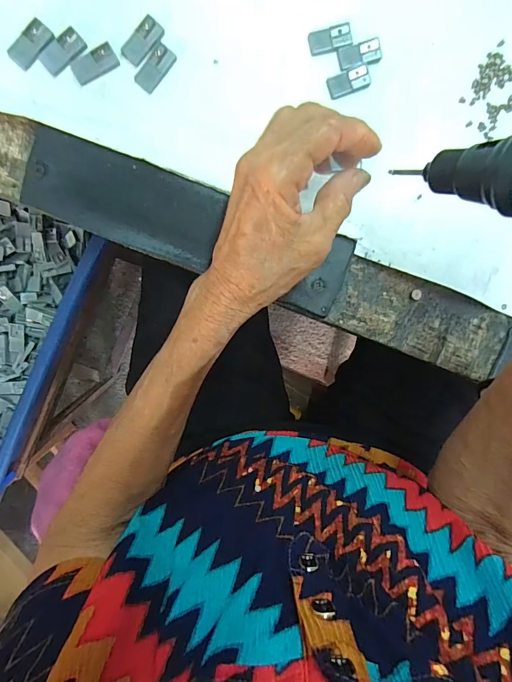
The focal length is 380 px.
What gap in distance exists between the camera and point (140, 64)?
24.1 cm

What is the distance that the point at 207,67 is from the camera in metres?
0.247

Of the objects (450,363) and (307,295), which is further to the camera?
(450,363)

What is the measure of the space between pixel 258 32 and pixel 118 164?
126mm

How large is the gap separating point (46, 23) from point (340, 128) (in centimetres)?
19.5

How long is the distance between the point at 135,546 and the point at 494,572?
20.5 cm

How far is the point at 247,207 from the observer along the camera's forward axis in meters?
0.189

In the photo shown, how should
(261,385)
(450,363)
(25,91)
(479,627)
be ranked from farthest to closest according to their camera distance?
1. (261,385)
2. (450,363)
3. (25,91)
4. (479,627)

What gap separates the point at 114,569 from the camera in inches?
8.05

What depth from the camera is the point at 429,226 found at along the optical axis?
0.272 meters

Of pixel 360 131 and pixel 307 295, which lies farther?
pixel 307 295

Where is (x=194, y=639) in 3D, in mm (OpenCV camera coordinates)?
(-30, 146, 180)

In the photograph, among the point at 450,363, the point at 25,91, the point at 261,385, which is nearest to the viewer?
the point at 25,91

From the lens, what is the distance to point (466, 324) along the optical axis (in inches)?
11.48

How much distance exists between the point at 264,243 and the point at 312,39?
0.533 ft

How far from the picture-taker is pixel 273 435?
0.327 meters

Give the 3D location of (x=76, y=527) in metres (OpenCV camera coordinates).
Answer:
(-0.115, 0.120, 0.237)

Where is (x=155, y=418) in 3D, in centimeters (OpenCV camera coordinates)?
(-6.3, 4.9, 23.3)

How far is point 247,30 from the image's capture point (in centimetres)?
24.9

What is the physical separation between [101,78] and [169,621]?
0.318 m

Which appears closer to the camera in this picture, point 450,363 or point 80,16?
point 80,16

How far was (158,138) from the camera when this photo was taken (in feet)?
0.782

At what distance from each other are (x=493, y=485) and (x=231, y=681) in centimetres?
18.3
